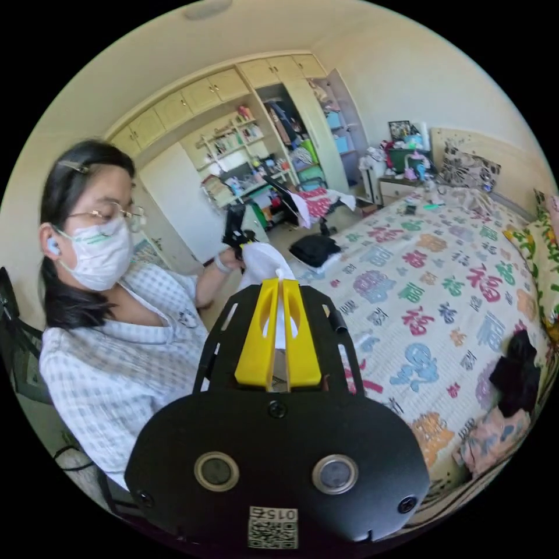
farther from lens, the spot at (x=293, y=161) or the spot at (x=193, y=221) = spot at (x=193, y=221)
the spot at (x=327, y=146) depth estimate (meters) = 1.86
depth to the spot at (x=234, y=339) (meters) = 0.07
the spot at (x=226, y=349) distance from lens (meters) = 0.07
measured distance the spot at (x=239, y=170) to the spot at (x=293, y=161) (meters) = 0.82
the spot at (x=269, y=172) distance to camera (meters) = 2.10
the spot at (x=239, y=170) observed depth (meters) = 2.11
